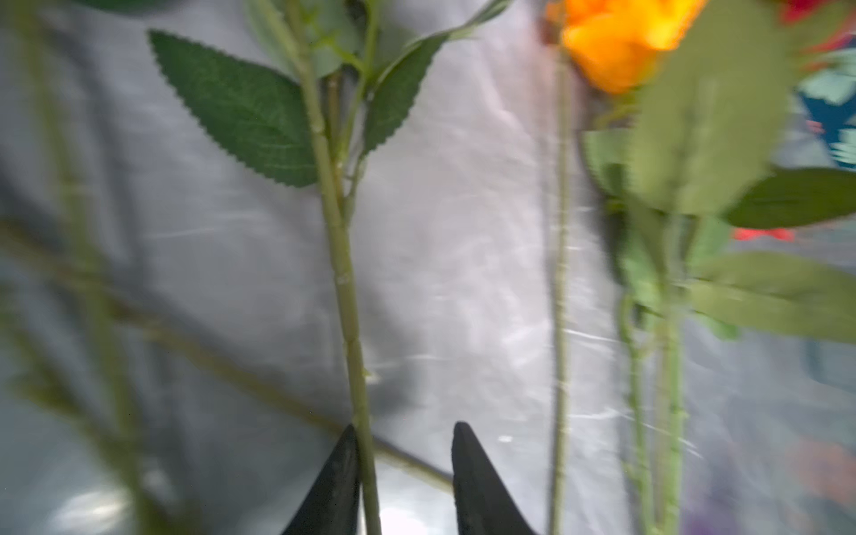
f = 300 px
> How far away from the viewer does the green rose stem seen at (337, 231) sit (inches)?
It's 4.0 in away.
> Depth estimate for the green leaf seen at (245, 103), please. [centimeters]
Somewhere near 8.9 cm.
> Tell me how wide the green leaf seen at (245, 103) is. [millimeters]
Approximately 25 mm.
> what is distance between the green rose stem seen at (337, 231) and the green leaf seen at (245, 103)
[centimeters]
Approximately 4.4 cm.
